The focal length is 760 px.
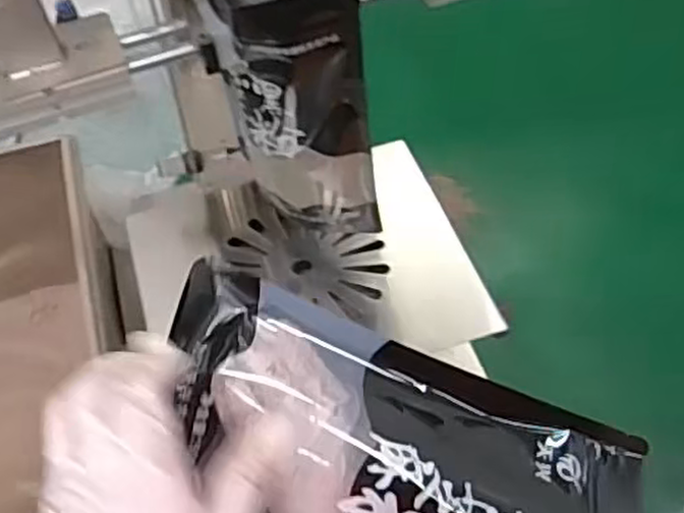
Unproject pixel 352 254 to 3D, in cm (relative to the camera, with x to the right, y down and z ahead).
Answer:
(1.0, 0.0, 72.8)

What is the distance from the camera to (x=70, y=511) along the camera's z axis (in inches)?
10.45

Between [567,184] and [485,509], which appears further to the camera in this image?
[567,184]

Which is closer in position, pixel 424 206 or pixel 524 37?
pixel 424 206

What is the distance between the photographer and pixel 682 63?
3.389 ft

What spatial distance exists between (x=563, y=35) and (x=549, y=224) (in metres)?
0.29

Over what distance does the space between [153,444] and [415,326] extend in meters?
0.43

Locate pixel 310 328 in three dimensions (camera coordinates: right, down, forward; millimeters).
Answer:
(-15, 36, 370)

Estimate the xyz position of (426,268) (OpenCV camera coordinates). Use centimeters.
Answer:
(7.8, 1.2, 69.9)

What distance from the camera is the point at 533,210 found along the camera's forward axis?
1.26 meters

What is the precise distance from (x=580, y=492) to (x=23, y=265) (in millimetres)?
1066

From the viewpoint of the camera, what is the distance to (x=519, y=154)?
1.28m

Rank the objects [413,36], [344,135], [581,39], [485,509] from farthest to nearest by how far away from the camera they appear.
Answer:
[413,36] > [581,39] > [344,135] > [485,509]

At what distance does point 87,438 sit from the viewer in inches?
10.71

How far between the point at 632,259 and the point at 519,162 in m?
0.28

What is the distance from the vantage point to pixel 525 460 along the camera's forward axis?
1.232 ft

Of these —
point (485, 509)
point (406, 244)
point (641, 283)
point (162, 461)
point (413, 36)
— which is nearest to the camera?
point (162, 461)

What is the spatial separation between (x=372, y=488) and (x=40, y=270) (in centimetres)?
103.3

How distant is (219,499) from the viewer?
0.923ft

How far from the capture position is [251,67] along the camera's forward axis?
51.6 cm

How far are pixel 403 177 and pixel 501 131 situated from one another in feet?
1.93

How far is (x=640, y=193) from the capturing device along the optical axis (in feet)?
3.58
